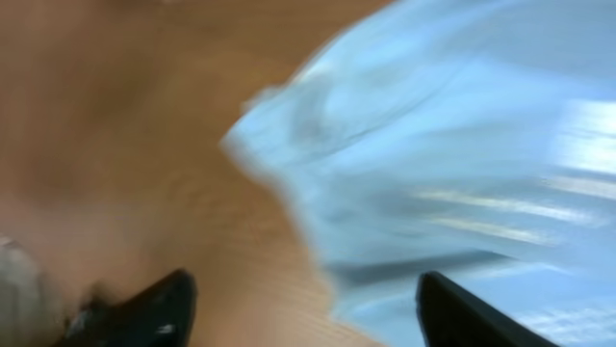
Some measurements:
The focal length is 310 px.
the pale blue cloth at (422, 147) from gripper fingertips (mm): 204
